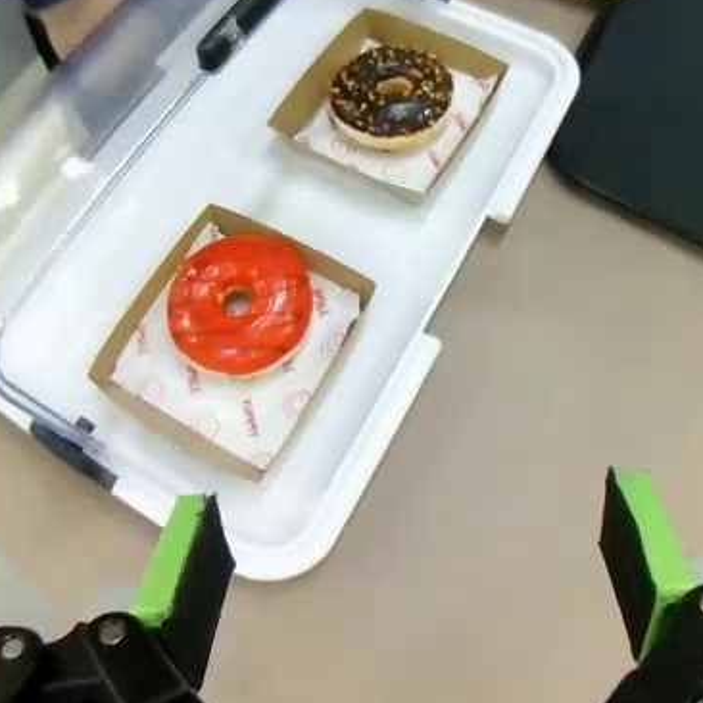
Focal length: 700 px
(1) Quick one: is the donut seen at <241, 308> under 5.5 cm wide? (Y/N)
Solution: N.
